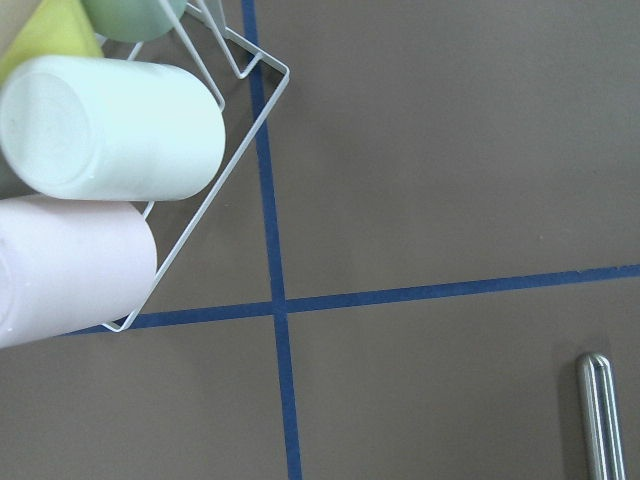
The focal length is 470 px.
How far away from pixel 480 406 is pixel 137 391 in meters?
0.258

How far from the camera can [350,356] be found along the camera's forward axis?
35.3 centimetres

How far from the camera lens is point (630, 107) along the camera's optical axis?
1.261ft

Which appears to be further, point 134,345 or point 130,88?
point 134,345

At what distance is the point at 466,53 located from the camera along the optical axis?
1.232ft

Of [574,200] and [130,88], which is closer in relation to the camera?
[130,88]

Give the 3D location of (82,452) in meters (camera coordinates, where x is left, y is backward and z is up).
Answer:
(0.171, -0.333, -0.151)

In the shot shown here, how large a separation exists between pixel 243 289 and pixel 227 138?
115mm

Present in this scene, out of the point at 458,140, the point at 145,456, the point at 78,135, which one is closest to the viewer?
the point at 78,135

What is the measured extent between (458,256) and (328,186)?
11.6 cm

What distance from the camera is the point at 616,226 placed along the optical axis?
0.377m

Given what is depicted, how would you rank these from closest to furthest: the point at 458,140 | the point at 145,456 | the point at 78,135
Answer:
1. the point at 78,135
2. the point at 145,456
3. the point at 458,140

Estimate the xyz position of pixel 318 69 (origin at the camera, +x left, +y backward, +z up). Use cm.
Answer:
(0.2, -36.4, 13.6)

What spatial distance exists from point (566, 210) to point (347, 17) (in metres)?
0.234

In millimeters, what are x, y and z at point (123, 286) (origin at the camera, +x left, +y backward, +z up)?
(89, -211, -20)

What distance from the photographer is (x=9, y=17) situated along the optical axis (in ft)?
0.508

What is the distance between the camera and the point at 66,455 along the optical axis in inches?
13.08

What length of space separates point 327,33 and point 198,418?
12.21 inches

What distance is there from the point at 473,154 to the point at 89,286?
0.294 meters

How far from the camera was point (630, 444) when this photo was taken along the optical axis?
367 millimetres

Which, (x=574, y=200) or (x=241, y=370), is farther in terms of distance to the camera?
(x=574, y=200)

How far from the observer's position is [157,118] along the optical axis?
0.195 meters

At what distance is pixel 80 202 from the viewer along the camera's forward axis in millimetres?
203
